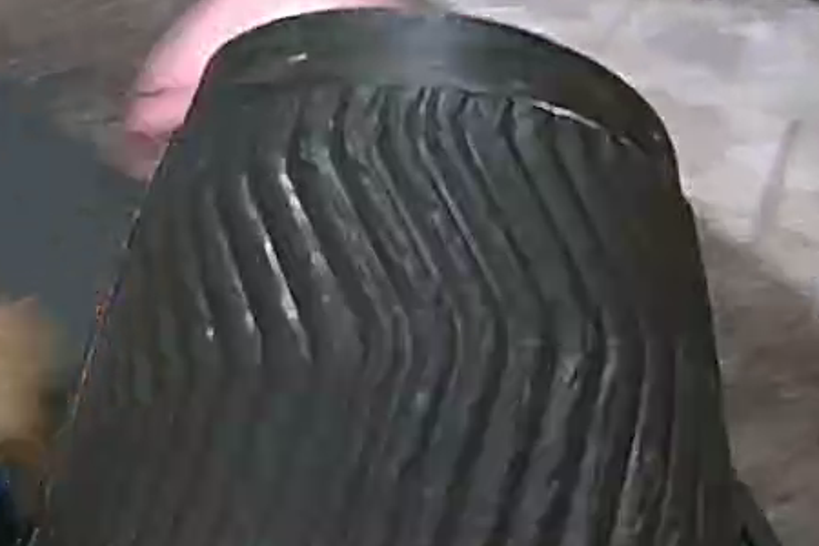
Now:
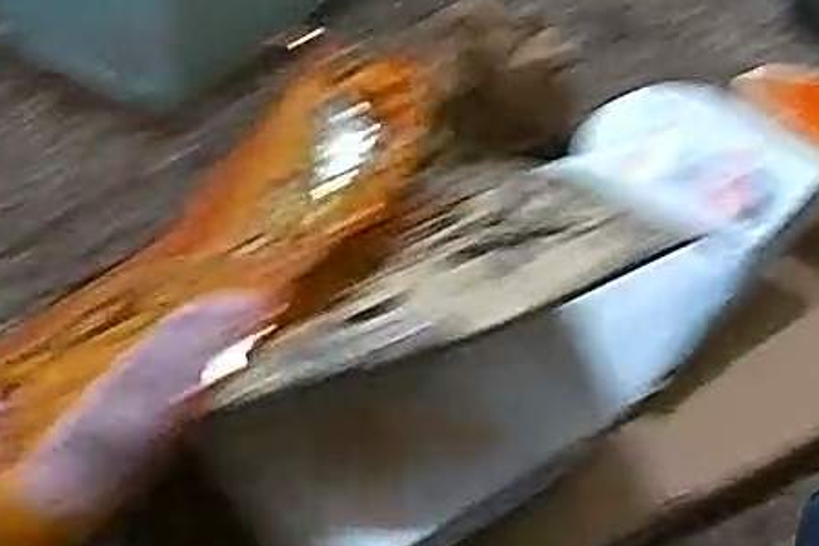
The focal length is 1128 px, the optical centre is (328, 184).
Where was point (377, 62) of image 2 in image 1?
out of view
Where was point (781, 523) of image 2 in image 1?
out of view
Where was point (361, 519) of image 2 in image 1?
out of view
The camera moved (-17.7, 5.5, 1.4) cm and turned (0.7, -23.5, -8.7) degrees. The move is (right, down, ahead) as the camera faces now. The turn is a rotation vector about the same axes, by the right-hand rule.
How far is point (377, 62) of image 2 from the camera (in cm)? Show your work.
Same point in image 1: out of view, so can't triangulate
Depth ≈ 23.7 cm
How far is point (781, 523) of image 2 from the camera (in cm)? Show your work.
Same point in image 1: out of view, so can't triangulate
Depth ≈ 18.3 cm
